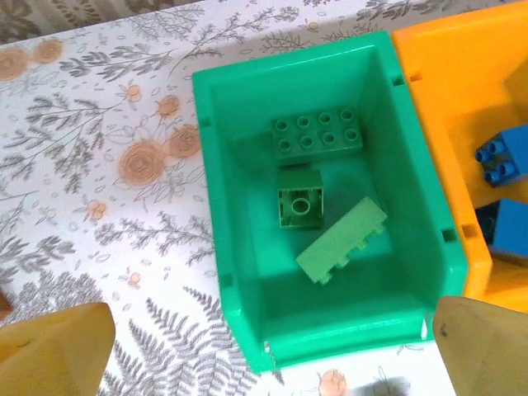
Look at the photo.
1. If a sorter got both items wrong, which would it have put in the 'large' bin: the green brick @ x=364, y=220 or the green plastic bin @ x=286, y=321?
the green brick
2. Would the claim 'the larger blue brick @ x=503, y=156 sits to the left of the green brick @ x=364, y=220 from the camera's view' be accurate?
no
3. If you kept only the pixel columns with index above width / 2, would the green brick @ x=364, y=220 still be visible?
yes
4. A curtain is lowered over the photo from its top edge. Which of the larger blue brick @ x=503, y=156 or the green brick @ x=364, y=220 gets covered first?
the larger blue brick
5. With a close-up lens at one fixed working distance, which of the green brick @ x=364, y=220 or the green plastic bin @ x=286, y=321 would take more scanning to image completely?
the green plastic bin
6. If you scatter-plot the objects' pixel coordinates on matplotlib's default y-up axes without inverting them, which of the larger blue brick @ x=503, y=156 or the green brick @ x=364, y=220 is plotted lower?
the larger blue brick
